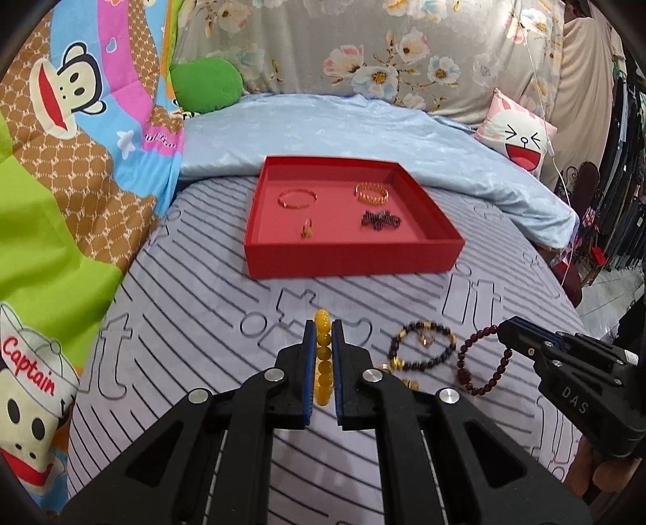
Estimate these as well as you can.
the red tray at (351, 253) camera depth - 0.24m.
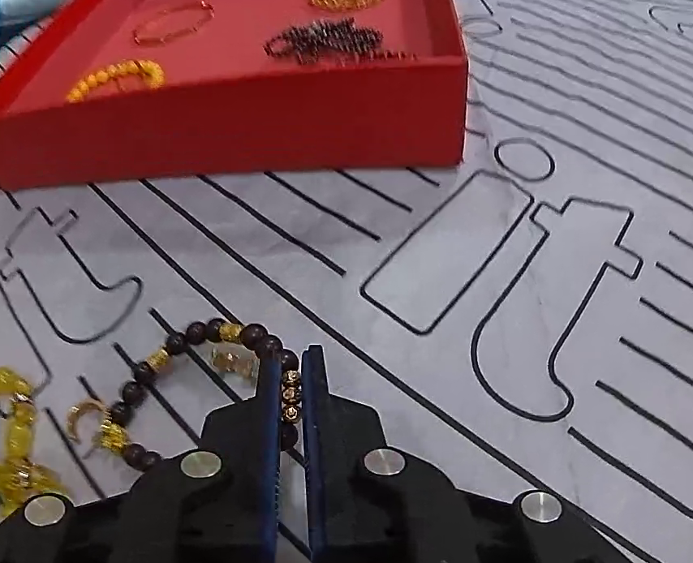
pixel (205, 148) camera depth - 0.20m.
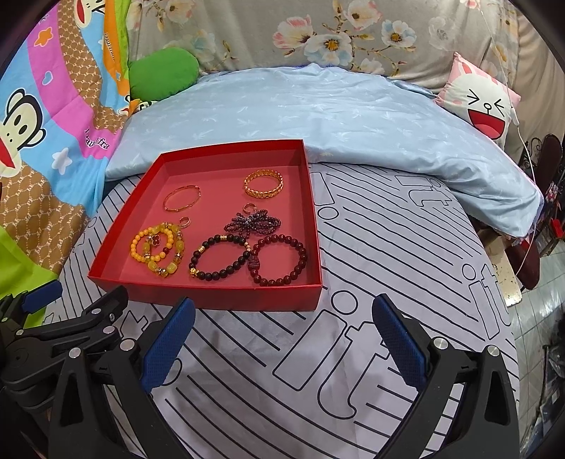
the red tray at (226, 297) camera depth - 0.17m.
